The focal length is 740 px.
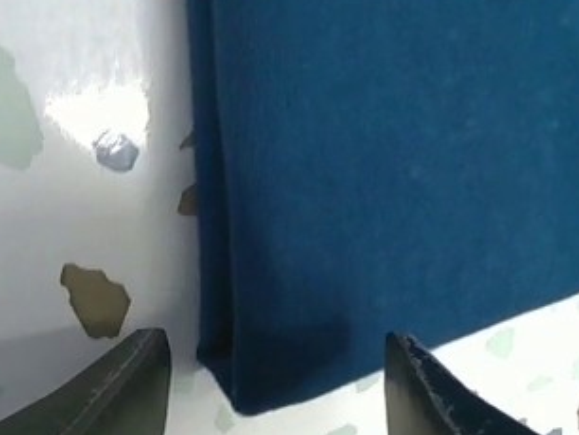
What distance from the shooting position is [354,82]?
15.5 cm

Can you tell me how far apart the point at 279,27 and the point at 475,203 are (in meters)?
0.07

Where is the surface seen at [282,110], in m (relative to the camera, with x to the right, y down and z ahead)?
(-0.001, -0.021, 0.147)

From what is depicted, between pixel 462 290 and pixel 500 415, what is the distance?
0.10 m

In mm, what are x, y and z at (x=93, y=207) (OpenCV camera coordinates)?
(-37, -2, 142)

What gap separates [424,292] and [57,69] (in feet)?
0.34

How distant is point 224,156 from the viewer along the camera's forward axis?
0.14 m

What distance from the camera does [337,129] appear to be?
0.16 m

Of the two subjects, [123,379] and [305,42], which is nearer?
[123,379]

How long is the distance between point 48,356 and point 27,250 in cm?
2.3

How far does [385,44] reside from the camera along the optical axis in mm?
157

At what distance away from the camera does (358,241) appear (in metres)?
0.17

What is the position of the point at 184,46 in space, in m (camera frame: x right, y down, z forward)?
(-0.020, -0.033, 0.142)

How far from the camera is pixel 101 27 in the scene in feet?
0.43

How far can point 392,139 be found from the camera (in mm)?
165

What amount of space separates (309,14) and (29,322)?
3.15 inches

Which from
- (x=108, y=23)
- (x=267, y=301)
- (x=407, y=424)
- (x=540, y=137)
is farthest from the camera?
(x=540, y=137)

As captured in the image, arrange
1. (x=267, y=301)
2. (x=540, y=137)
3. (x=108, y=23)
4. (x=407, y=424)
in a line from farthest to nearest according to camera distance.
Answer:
(x=540, y=137) > (x=267, y=301) > (x=108, y=23) > (x=407, y=424)

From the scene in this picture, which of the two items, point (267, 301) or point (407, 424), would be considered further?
point (267, 301)

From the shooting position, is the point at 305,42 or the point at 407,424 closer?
the point at 407,424

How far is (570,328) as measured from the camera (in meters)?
0.26

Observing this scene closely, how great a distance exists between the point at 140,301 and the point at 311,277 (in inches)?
1.45

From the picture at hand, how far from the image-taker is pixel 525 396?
25.3 cm
